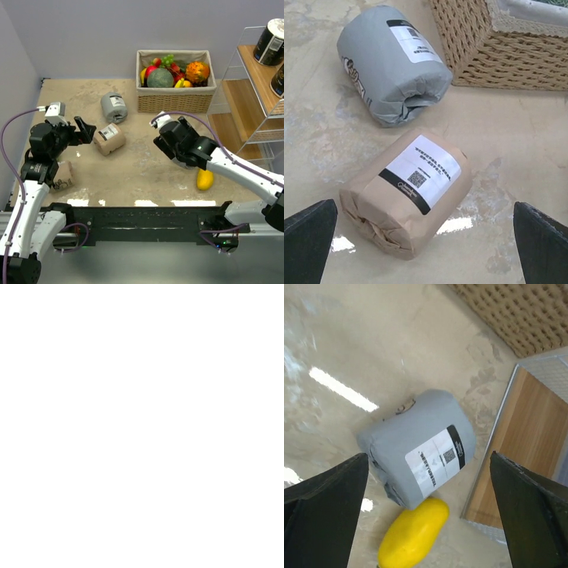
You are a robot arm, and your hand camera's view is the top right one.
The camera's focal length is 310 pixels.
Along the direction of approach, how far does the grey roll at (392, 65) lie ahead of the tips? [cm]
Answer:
23.7 cm
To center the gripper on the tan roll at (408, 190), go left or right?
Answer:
Left
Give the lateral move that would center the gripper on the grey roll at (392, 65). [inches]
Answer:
1.8 in left
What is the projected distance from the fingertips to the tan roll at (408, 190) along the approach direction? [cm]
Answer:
8.9 cm
